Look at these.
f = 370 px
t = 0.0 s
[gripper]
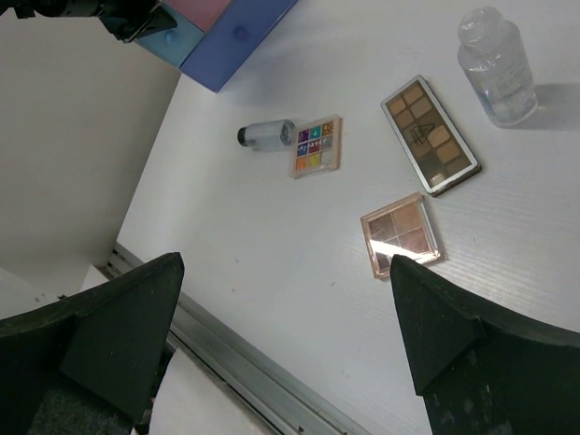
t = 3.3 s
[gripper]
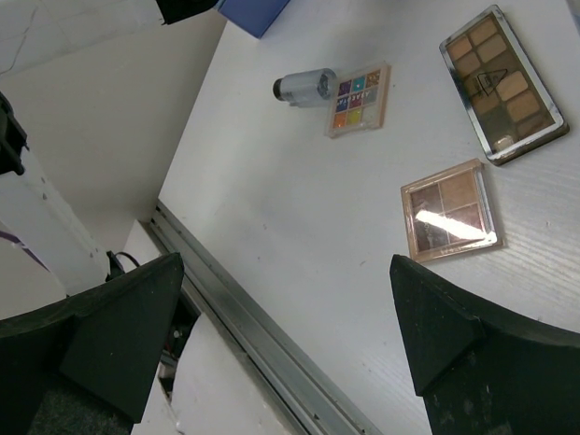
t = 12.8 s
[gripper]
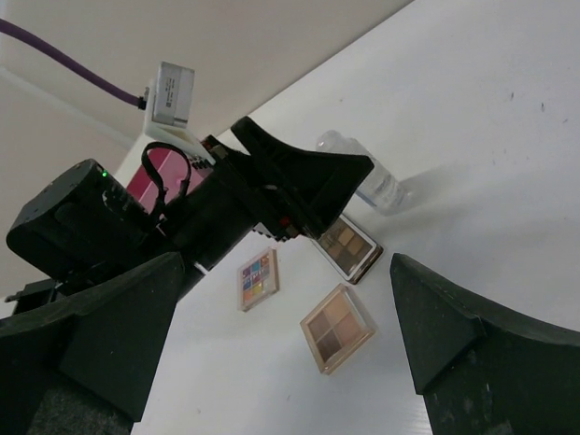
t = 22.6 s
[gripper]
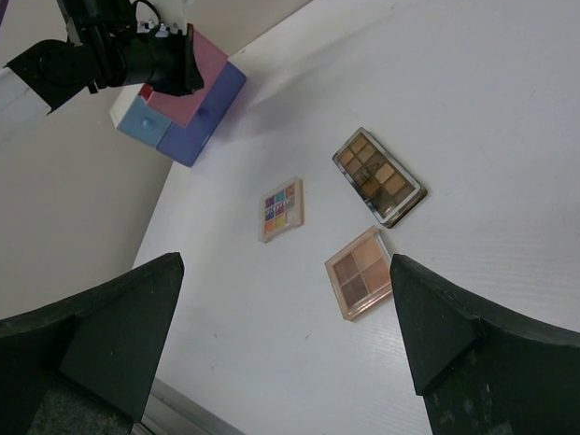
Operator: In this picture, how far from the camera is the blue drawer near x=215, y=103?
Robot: Approximately 29.5 inches.
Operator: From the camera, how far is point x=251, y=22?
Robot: About 30.8 inches from the camera.
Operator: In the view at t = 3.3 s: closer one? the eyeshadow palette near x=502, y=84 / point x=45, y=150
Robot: Closer: the eyeshadow palette near x=502, y=84
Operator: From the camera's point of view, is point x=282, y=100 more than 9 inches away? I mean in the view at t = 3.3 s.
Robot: yep
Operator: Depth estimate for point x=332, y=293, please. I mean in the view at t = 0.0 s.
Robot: 15.4 inches.
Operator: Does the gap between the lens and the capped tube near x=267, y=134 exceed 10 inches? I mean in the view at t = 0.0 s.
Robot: yep
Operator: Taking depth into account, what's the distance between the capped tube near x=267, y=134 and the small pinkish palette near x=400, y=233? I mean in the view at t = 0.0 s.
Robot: Roughly 9.1 inches in a straight line.
